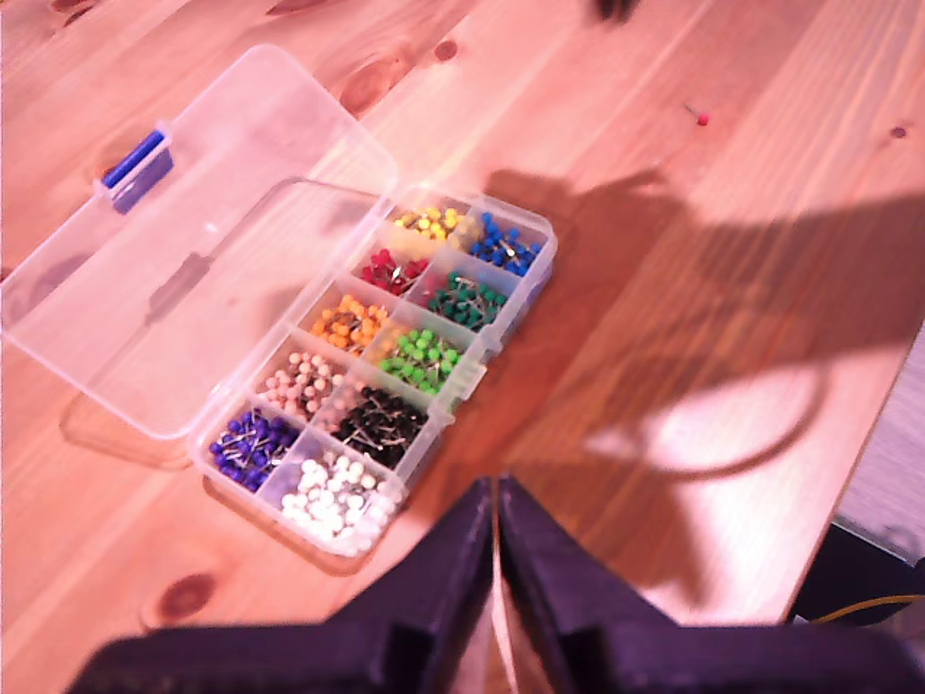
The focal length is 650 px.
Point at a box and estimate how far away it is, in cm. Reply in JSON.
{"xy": [178, 289], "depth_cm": 24.7}
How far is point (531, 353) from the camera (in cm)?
21.8
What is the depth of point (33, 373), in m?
0.23
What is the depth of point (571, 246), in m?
0.24
